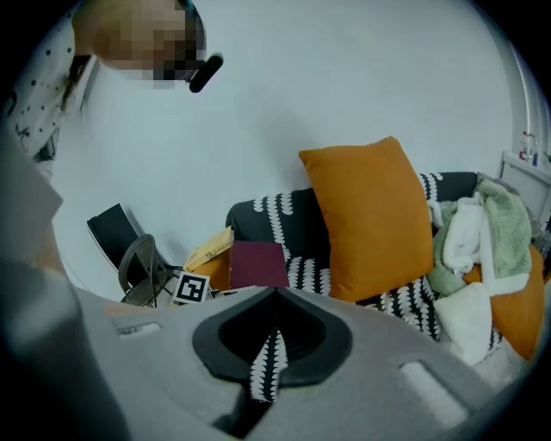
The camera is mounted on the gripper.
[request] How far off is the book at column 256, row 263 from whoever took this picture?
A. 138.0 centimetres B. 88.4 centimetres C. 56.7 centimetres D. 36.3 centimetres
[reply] D
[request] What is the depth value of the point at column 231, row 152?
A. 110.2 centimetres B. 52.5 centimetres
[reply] B
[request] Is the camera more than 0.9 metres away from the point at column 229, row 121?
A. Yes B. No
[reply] B
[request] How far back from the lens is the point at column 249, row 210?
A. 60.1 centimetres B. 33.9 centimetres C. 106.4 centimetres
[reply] A
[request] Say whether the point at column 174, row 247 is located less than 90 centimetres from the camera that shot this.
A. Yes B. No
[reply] B
